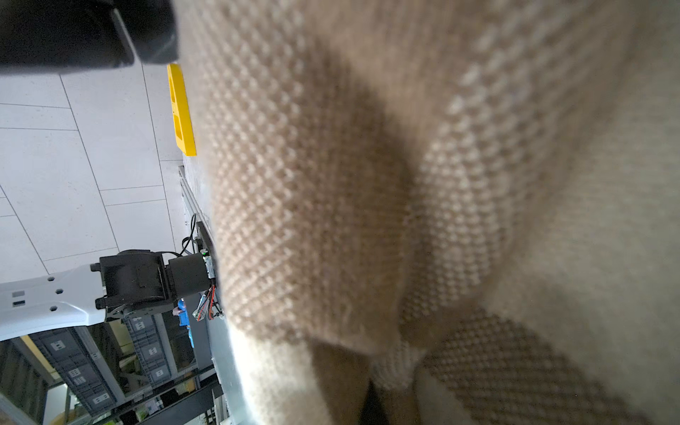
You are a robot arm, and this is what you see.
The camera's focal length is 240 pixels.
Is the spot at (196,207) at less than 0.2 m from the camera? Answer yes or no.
no

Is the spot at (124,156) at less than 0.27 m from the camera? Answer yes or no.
no

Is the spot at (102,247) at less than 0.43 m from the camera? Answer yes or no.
no

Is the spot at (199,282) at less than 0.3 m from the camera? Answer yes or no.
no

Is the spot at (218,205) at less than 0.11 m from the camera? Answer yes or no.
yes

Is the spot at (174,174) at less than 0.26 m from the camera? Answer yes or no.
no

